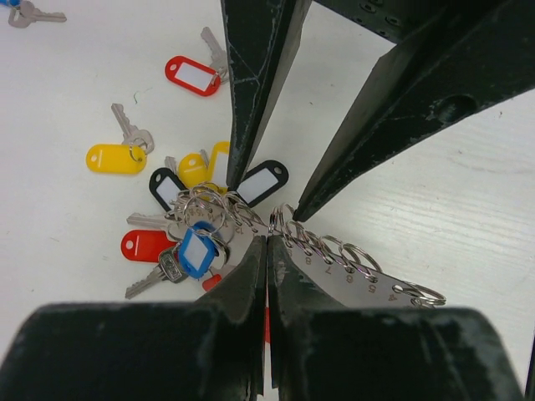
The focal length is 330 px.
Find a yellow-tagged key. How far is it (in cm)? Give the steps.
Position in the image: (119, 159)
Edge pixels: (115, 173), (116, 144)
Apparent size = sqrt((116 - 115)**2 + (173 - 144)**2) = 29 px
Real size ~ 2.1 cm
Depth = focal length * real size / apparent size = 330 * 2.1 / 29 = 23.9 cm
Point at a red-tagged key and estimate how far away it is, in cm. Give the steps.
Position in the image: (186, 73)
Edge pixels: (187, 88), (198, 63)
Apparent size = sqrt((198 - 187)**2 + (88 - 63)**2) = 27 px
Real size ~ 2.1 cm
Depth = focal length * real size / apparent size = 330 * 2.1 / 27 = 25.7 cm
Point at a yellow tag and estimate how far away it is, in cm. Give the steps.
Position in the image: (192, 167)
Edge pixels: (179, 176), (204, 164)
Apparent size = sqrt((204 - 179)**2 + (176 - 164)**2) = 28 px
Real size ~ 2.0 cm
Depth = focal length * real size / apparent size = 330 * 2.0 / 28 = 23.6 cm
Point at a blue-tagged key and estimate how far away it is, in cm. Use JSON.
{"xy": [197, 252], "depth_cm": 17.2}
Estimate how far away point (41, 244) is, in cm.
23.9
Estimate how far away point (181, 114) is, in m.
0.247
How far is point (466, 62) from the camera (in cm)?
6.3
